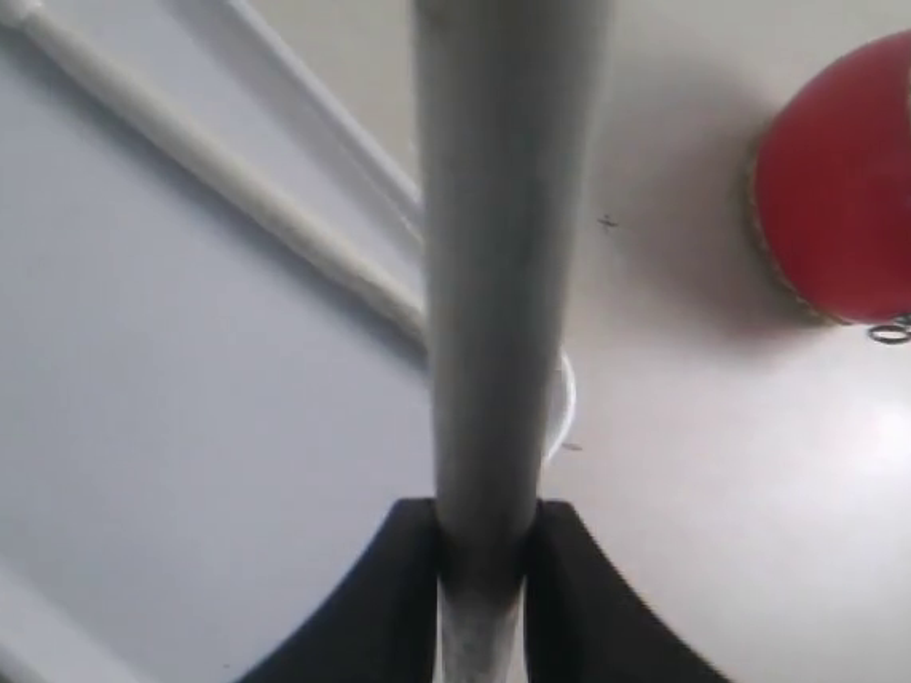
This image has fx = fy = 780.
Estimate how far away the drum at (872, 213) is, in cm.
35.4
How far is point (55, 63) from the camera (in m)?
0.256
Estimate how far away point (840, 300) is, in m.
0.371
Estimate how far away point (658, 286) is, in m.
0.365
